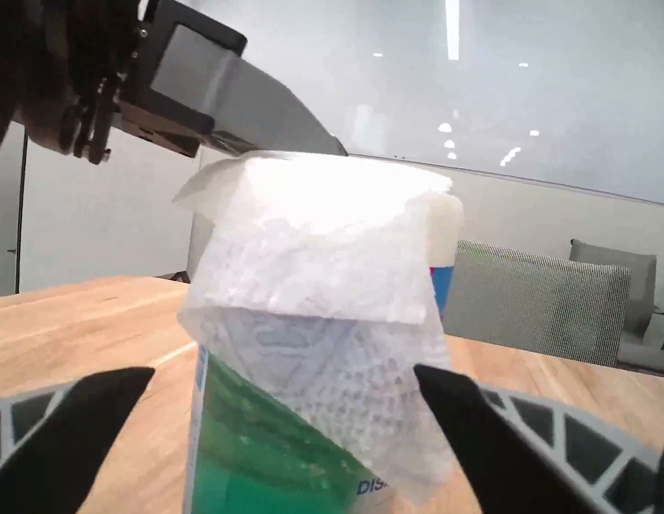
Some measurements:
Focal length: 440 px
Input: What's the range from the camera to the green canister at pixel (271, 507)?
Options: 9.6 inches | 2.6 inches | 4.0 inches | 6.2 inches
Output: 6.2 inches
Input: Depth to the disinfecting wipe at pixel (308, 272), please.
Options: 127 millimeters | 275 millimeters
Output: 127 millimeters
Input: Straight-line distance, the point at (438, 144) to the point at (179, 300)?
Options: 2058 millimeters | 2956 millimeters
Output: 2058 millimeters
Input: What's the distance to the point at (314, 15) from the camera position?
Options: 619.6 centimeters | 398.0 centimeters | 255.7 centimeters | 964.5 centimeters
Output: 255.7 centimeters
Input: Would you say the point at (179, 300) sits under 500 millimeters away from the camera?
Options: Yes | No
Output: No
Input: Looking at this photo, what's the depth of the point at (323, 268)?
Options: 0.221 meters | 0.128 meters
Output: 0.128 meters
